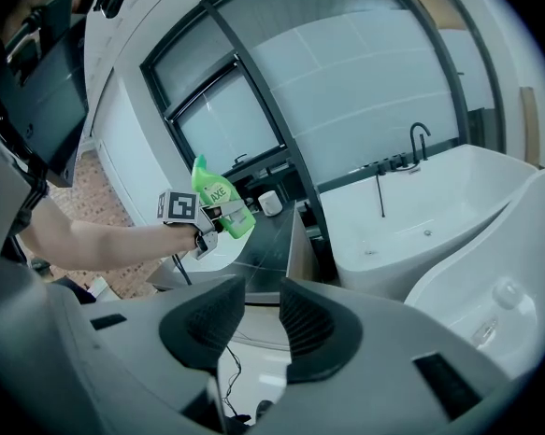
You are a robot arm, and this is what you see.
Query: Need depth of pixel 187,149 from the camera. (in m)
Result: It's 1.121 meters away.
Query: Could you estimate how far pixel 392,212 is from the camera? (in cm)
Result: Roughly 88.0 centimeters from the viewpoint.
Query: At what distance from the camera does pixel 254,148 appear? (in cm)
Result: I'd estimate 105.7 centimeters.
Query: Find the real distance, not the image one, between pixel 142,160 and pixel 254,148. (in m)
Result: Approximately 1.034 meters.
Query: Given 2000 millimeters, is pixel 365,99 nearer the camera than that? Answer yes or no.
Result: Yes
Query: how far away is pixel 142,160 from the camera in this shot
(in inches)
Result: I'd say 35.9 inches.
